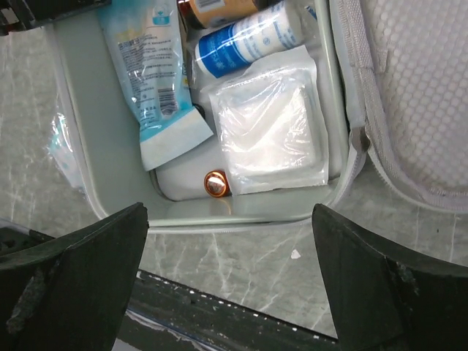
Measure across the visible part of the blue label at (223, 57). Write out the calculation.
Physical size ≈ 3.1 cm
Edges: (213, 34), (230, 72)
Size in the image = √((230 − 213)² + (72 − 34)²) = 42 px
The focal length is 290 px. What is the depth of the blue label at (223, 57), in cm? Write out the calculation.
Distance from the camera = focal length × physical size ÷ size in the image = 290 × 3.1 ÷ 42 = 21.4 cm
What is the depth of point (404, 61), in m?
0.128
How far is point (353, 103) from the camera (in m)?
0.141
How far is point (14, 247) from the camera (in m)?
0.468
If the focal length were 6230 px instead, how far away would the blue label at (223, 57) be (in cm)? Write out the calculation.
Distance from the camera = focal length × physical size ÷ size in the image = 6230 × 3.1 ÷ 42 = 459.8 cm
